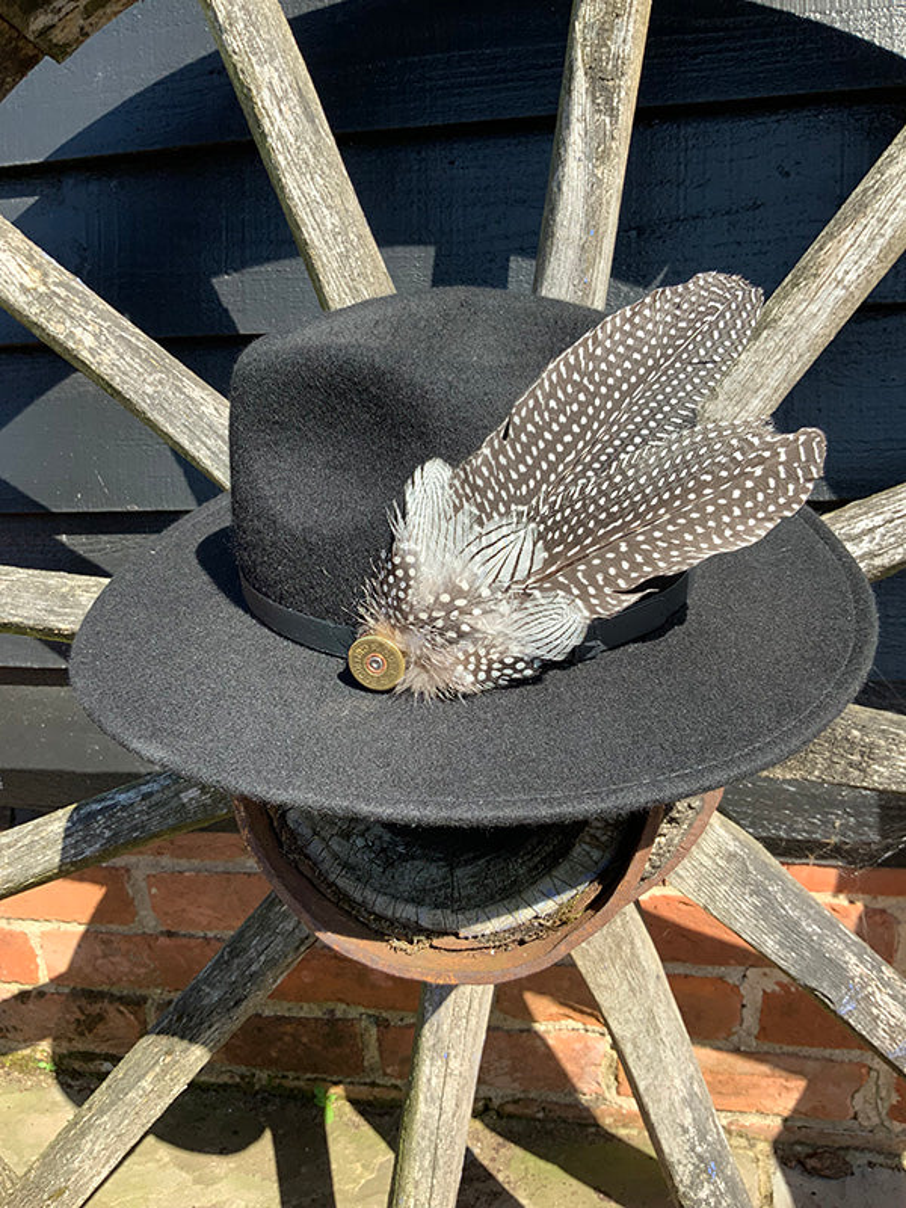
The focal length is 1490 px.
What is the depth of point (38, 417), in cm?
118.4
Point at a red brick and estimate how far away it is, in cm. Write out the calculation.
Pixel: (778, 1084)
Edge pixels: (621, 1072), (859, 1087)
Apparent span = √((859 - 621)² + (1087 - 1072)²) = 238 px
Real span ≈ 19.4 cm
Distance from the camera = focal length · real span / apparent span = 1490 · 19.4 / 238 = 121.5 cm
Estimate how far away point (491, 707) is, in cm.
67.0
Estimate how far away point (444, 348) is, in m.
0.677
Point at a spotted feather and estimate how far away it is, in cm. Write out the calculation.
Pixel: (586, 496)
Edge pixels: (400, 650), (758, 305)
Apparent span = √((758 - 400)² + (650 - 305)²) = 497 px
Real span ≈ 21.7 cm
Distance from the camera = focal length · real span / apparent span = 1490 · 21.7 / 497 = 65.1 cm
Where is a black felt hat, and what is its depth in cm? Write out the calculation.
Pixel: (325, 554)
Edge pixels: (144, 554), (856, 681)
Apparent span = √((856 - 144)² + (681 - 554)²) = 723 px
Real span ≈ 33.3 cm
Distance from the camera = focal length · real span / apparent span = 1490 · 33.3 / 723 = 68.6 cm
